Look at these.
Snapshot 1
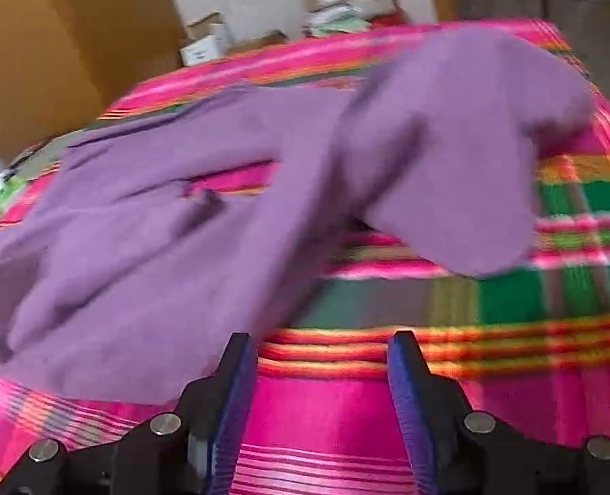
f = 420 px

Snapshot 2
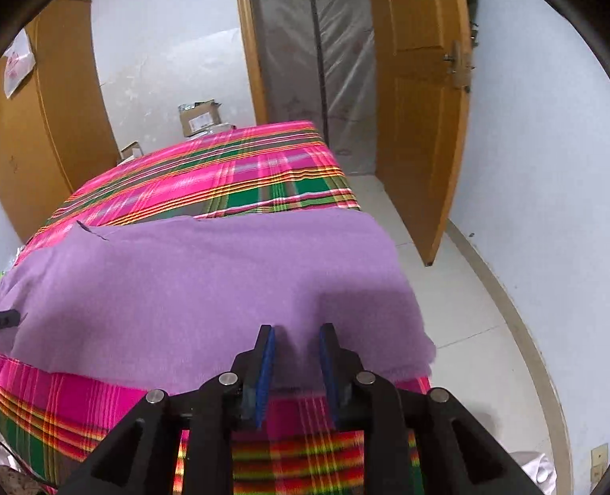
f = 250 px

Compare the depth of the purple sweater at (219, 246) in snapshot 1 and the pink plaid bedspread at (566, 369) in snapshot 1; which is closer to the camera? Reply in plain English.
Between the purple sweater at (219, 246) in snapshot 1 and the pink plaid bedspread at (566, 369) in snapshot 1, the one closer to the camera is the pink plaid bedspread.
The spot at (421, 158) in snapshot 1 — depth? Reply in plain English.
The picture puts the spot at (421, 158) in snapshot 1 at a depth of 21.8 cm.
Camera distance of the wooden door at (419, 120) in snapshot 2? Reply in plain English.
Relative to the camera, the wooden door at (419, 120) in snapshot 2 sits at a depth of 95.0 cm.
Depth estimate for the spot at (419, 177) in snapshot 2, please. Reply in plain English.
The picture puts the spot at (419, 177) in snapshot 2 at a depth of 109.1 cm.
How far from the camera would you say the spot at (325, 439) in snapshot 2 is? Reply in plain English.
The spot at (325, 439) in snapshot 2 is at a depth of 8.7 cm.
